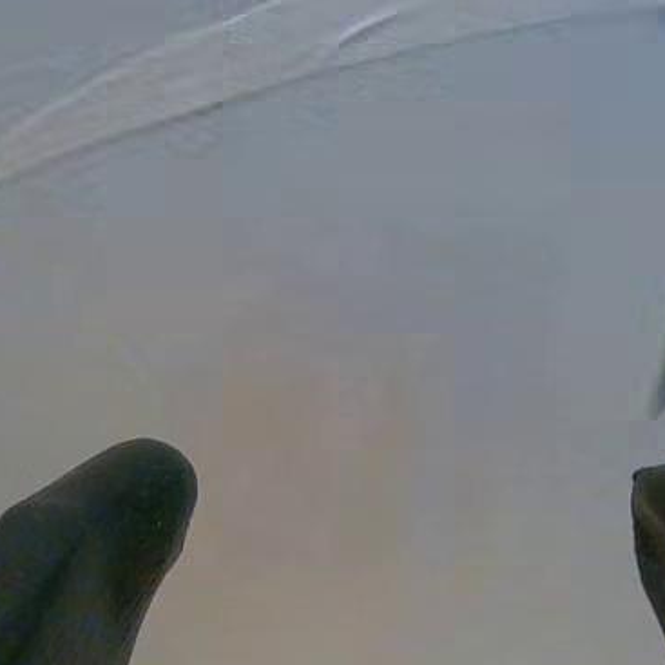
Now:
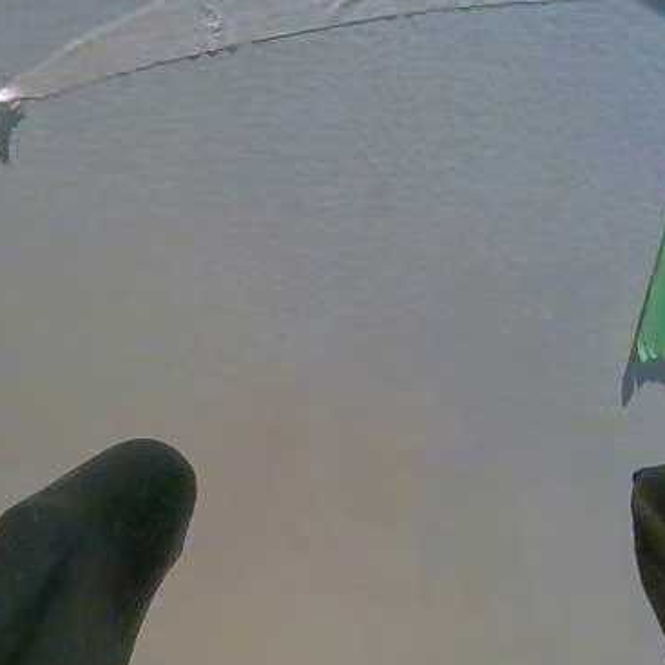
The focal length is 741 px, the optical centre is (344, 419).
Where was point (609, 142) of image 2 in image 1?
[640, 156]
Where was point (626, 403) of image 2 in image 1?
[660, 415]
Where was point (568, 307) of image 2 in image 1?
[600, 324]
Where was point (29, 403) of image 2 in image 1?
hidden
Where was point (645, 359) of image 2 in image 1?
out of view
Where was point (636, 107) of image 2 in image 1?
out of view
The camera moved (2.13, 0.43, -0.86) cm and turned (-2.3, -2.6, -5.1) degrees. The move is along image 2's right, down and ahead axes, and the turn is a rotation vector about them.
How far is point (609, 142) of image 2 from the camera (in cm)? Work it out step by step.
Match in image 1: (640, 156)
Lens distortion: small
Corrected for the turn = (640, 156) rotated by (2.3, 2.6, 5.1) degrees = (709, 146)
Disparity in x = 709 - 609 = 100 px
Pixels from centre = 709 - 344 = 365 px
Depth = (focal length * move right - pixels from centre * move ahead) / disparity = (741 * 2.13 - 365 * (-0.86)) / 100 = (1578.33 - (-313.9)) / 100 = 1892.23 / 100 = 18.9 cm
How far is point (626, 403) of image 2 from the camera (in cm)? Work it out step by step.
Match in image 1: (660, 415)
Lens distortion: small
Corrected for the turn = (660, 415) rotated by (2.3, 2.6, 5.1) degrees = (701, 415)
Disparity in x = 701 - 626 = 75 px
Pixels from centre = 701 - 344 = 357 px
Depth = (focal length * move right - pixels from centre * move ahead) / disparity = (741 * 2.13 - 357 * (-0.86)) / 75 = (1578.33 - (-307.02)) / 75 = 1885.35 / 75 = 25.1 cm
